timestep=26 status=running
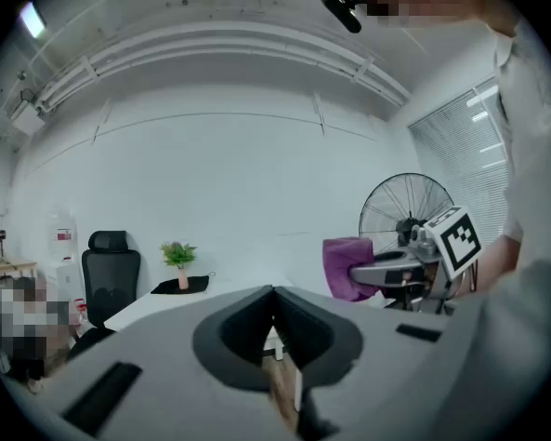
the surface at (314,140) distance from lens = 122.0 centimetres
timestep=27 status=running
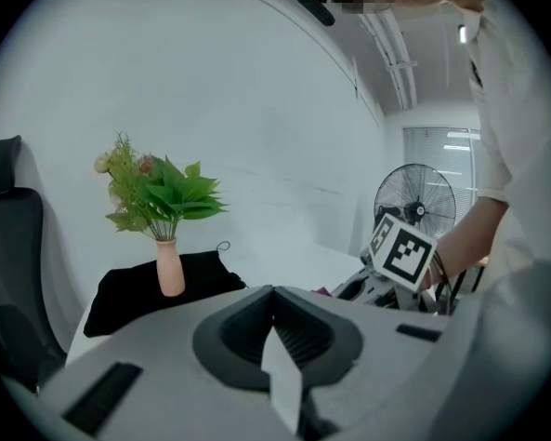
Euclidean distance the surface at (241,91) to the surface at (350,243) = 132.6 centimetres
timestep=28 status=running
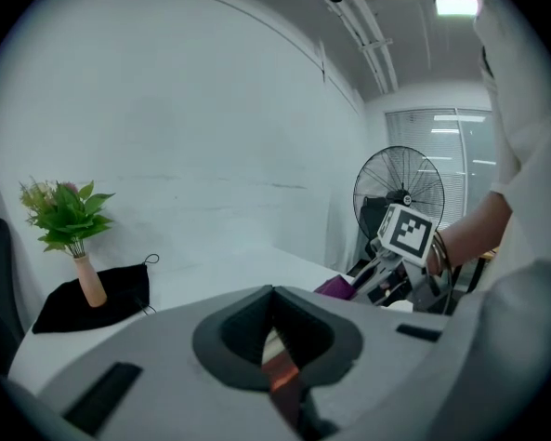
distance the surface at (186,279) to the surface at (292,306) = 43.1 centimetres
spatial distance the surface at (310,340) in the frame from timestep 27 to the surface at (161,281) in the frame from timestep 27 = 32.0 centimetres
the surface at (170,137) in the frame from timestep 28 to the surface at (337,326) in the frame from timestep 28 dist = 56.4 centimetres
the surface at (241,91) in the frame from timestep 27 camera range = 37.5 centimetres
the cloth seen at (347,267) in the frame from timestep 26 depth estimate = 19.1 centimetres
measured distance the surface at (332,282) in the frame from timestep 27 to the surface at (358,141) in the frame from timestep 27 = 120.1 centimetres
